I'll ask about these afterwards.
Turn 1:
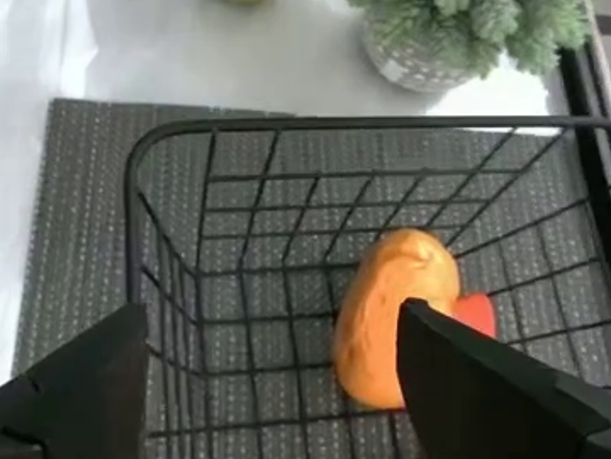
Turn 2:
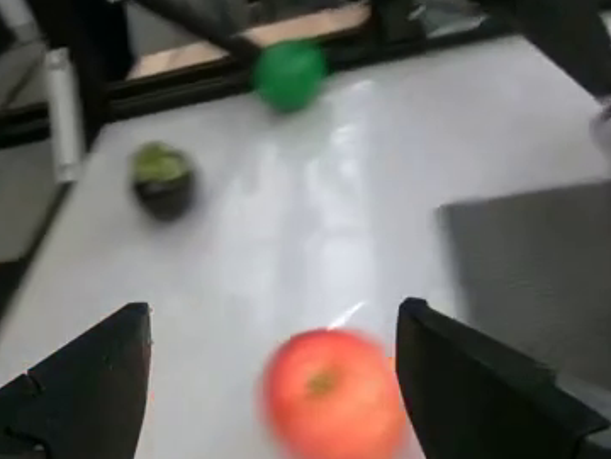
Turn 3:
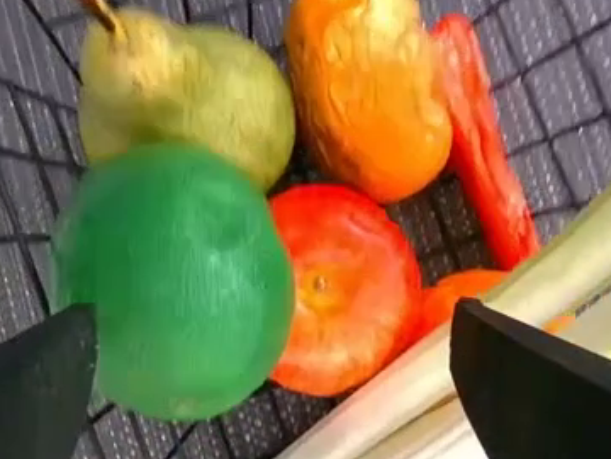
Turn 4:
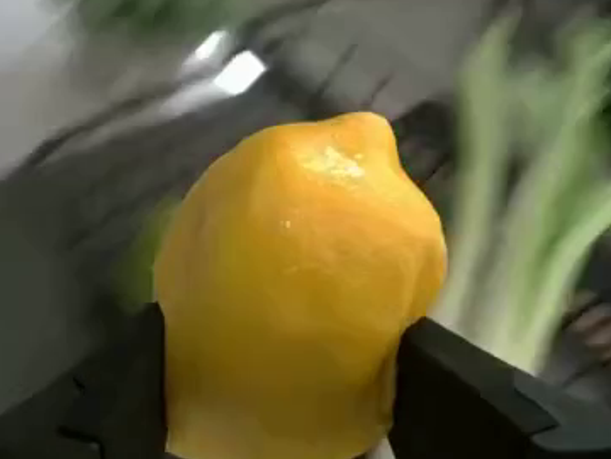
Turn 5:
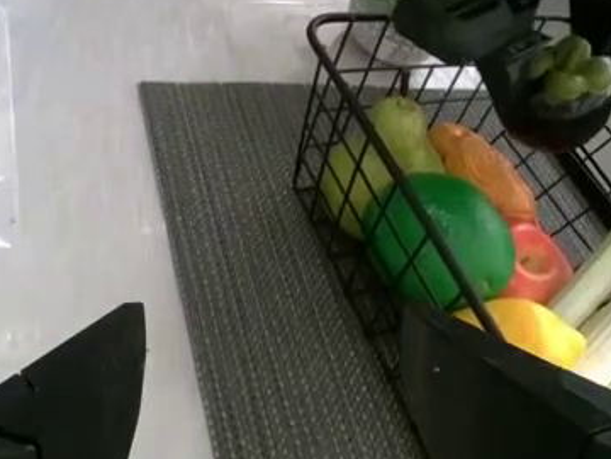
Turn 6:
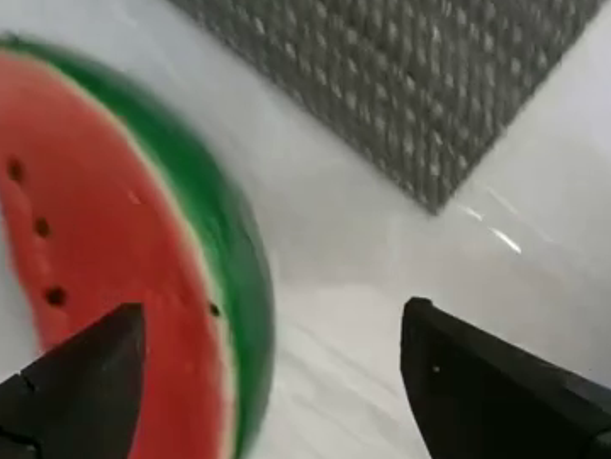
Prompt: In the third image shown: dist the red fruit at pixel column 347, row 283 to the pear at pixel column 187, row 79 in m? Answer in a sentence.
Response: The distance from the red fruit at pixel column 347, row 283 to the pear at pixel column 187, row 79 is 0.080 m.

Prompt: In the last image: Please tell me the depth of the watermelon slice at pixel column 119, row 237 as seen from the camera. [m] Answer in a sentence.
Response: In camera coordinates, the watermelon slice at pixel column 119, row 237 has a depth of 0.120 m.

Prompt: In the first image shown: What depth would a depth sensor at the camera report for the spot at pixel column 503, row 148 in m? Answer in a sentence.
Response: The depth of the spot at pixel column 503, row 148 is 0.400 m.

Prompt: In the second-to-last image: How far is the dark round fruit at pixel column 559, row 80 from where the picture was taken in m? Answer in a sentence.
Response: The depth at the dark round fruit at pixel column 559, row 80 is 0.321 m.

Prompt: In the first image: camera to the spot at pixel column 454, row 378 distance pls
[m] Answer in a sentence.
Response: The camera is separated from the spot at pixel column 454, row 378 by 0.086 m.

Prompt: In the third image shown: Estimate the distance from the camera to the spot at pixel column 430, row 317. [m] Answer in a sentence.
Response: The distance between the camera and the spot at pixel column 430, row 317 comes out to 0.188 m.

